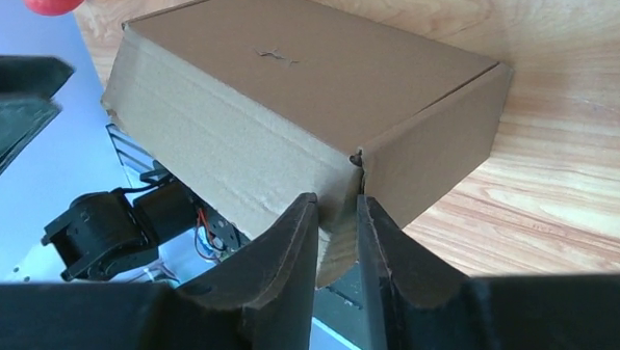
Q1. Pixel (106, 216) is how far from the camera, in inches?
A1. That's 19 in.

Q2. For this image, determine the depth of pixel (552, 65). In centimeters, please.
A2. I'd estimate 17 cm.

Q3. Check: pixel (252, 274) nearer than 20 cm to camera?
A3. Yes.

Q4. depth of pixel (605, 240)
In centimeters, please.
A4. Looks like 18 cm.

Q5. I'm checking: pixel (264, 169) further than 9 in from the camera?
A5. No.

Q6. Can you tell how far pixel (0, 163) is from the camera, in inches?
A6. Depth: 9 in.

